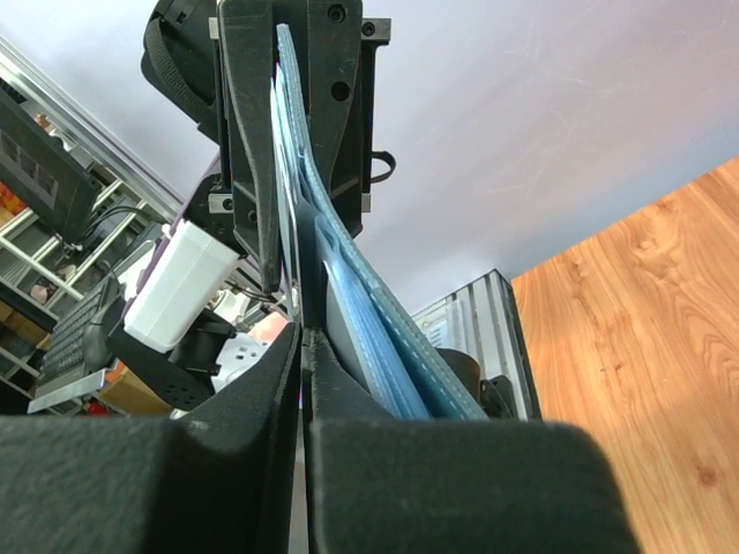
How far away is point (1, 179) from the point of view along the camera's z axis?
0.714 m

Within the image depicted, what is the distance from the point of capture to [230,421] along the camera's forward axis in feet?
0.248

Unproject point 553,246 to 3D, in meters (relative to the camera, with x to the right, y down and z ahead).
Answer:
(0.262, -0.044, 0.737)

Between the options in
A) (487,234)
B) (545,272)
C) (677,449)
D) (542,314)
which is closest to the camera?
(677,449)

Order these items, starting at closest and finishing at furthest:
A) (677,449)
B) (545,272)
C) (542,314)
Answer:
1. (677,449)
2. (542,314)
3. (545,272)

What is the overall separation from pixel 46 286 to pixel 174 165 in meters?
3.948

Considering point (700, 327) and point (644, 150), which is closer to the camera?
point (700, 327)

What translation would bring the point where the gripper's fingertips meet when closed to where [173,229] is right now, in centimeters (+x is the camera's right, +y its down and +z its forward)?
(-13.5, -5.7, 23.1)

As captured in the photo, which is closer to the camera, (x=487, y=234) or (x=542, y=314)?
(x=542, y=314)

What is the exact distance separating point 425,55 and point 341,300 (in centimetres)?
55.3

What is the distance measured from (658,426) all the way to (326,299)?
429 mm

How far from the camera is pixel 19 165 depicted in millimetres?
641

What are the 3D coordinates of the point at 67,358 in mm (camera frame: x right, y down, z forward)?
(-440, 119, 684)

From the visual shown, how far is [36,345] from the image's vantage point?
413.3 cm

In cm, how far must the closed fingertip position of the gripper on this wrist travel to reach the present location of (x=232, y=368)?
36.2

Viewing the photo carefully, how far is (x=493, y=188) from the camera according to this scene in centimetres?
69.3

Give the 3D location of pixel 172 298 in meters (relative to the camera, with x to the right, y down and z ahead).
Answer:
(-0.170, 0.018, 0.415)

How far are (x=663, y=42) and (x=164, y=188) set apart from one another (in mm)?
661

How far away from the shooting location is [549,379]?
564 mm

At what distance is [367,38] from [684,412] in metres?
0.415

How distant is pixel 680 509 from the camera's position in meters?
0.397

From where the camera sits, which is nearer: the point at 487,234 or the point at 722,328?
the point at 722,328

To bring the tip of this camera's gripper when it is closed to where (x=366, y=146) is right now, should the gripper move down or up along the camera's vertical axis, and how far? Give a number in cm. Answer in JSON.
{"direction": "up", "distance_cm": 8.0}

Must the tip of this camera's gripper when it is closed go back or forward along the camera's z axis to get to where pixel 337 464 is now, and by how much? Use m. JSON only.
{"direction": "back", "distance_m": 0.116}

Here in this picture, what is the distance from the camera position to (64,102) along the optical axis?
0.652 m

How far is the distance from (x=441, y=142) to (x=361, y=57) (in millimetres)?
453

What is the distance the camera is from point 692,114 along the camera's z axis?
2.012ft
